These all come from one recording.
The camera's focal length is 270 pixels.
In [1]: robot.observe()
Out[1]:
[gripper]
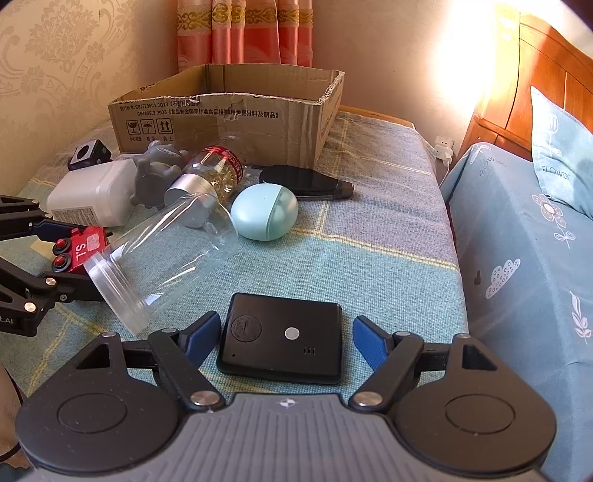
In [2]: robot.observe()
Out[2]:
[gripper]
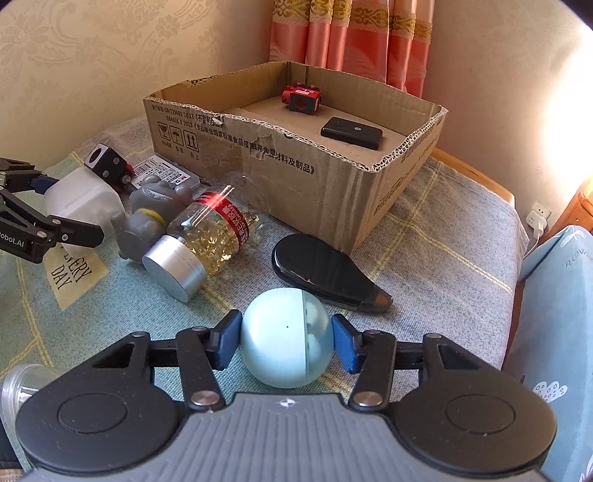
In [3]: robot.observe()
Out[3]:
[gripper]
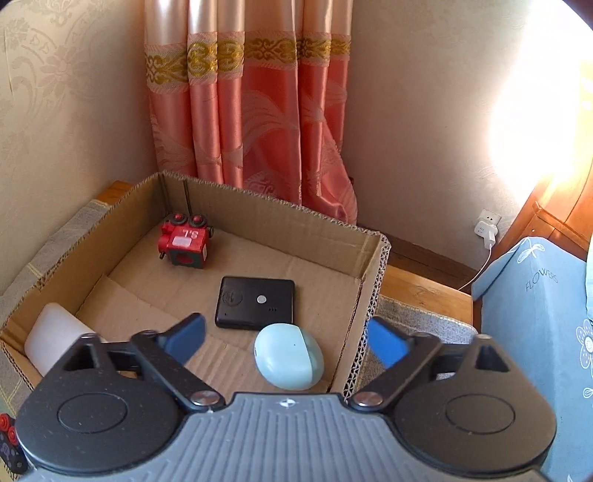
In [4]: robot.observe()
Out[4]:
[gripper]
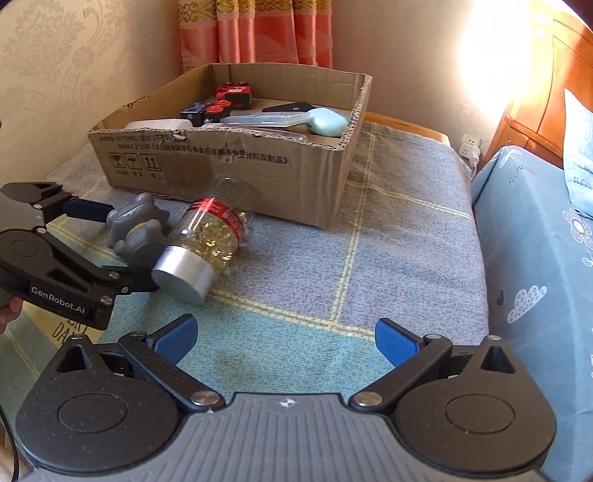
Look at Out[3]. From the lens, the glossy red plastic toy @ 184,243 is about 0.25m away.
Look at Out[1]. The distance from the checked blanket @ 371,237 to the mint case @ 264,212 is 0.09m.
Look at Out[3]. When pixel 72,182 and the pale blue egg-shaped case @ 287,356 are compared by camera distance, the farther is pixel 72,182.
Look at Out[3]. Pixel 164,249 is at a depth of 0.25m.
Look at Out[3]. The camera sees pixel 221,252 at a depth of 0.28m.
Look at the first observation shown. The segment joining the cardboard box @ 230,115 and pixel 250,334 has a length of 0.20m.
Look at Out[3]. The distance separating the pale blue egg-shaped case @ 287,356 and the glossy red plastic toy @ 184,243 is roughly 0.14m.
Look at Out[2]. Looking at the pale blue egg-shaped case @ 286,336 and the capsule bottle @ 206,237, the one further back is the capsule bottle.
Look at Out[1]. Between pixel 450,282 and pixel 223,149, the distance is 0.21m.
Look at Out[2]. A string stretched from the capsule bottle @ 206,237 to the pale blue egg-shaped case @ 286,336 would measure 0.08m.
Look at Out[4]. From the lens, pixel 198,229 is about 0.17m away.
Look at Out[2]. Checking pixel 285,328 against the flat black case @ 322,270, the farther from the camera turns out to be the flat black case @ 322,270.
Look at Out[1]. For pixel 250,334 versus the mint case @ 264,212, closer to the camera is pixel 250,334.
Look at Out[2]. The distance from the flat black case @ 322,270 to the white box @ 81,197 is 0.20m.
